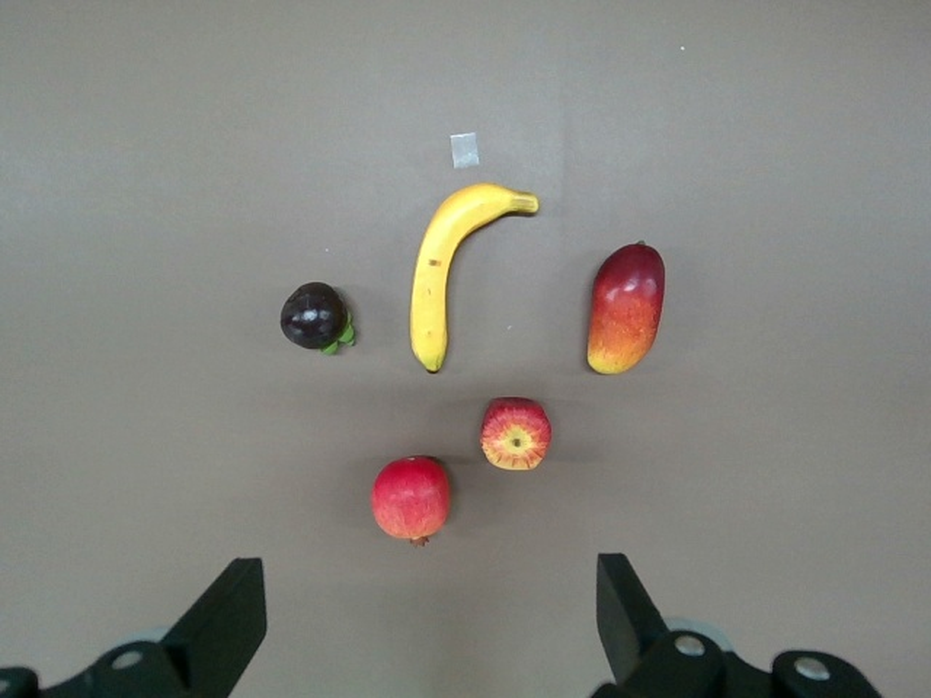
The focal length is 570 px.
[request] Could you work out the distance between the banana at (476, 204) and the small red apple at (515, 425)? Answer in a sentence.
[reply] The banana at (476, 204) and the small red apple at (515, 425) sit about 202 mm from each other.
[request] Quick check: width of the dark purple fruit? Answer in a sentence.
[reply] A gripper closing on the dark purple fruit needs an opening of about 61 mm.
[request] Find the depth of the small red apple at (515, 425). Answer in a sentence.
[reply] Measured from the camera, the small red apple at (515, 425) is 513 mm away.
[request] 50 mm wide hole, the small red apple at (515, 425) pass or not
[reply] no
